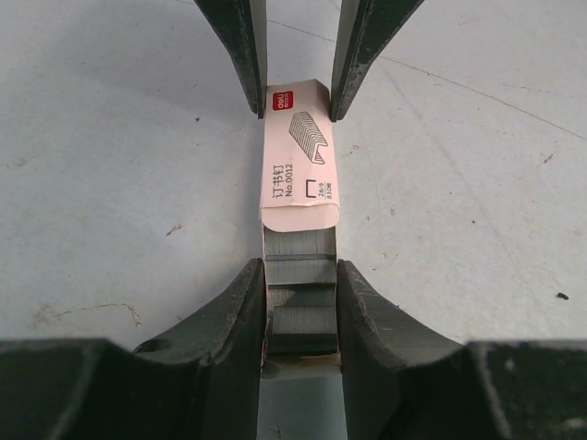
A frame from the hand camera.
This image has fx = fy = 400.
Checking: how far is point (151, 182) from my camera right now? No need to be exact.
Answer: 171 millimeters.
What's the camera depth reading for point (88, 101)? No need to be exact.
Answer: 187 millimeters.
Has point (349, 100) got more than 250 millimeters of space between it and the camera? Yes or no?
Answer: No.
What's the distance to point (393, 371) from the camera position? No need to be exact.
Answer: 47 millimeters.
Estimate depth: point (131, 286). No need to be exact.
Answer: 154 millimeters.
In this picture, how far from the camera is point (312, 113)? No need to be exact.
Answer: 156 millimeters.
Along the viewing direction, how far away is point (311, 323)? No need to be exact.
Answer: 140 millimeters.
